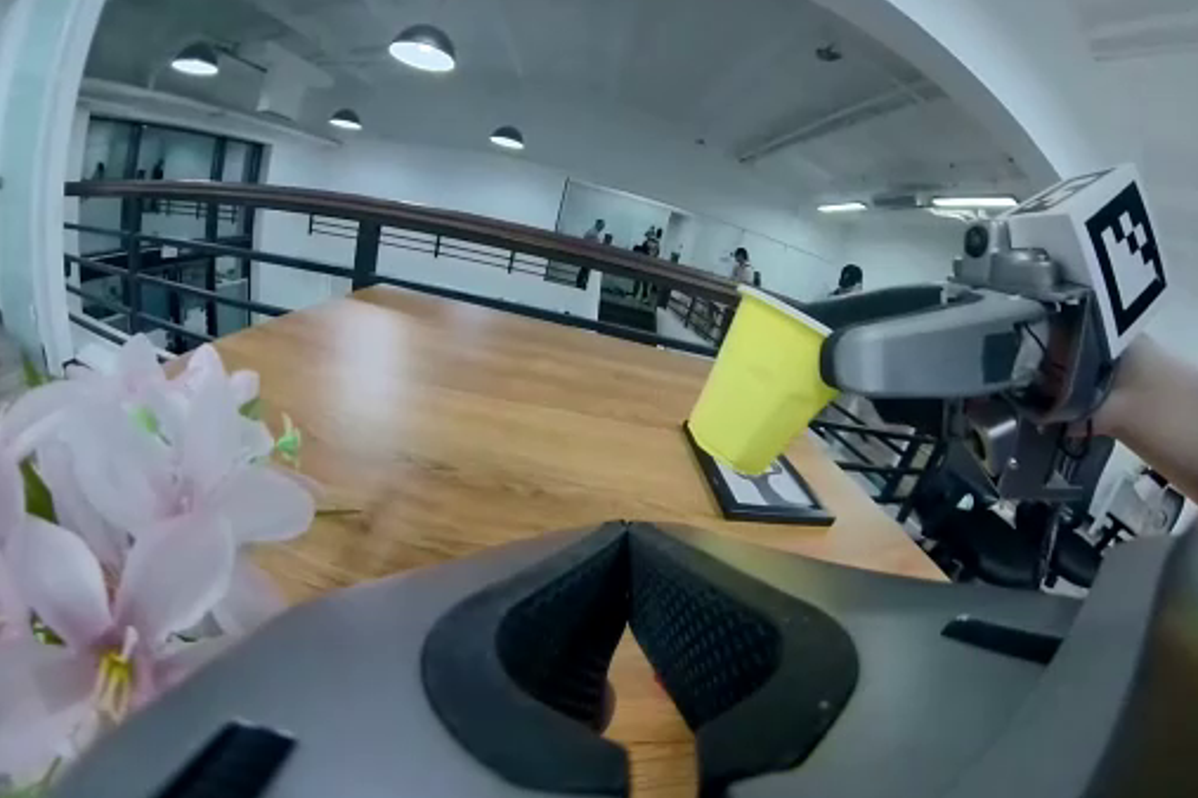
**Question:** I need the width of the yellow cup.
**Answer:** About 54 millimeters

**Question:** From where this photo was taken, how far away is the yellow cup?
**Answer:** About 147 millimeters

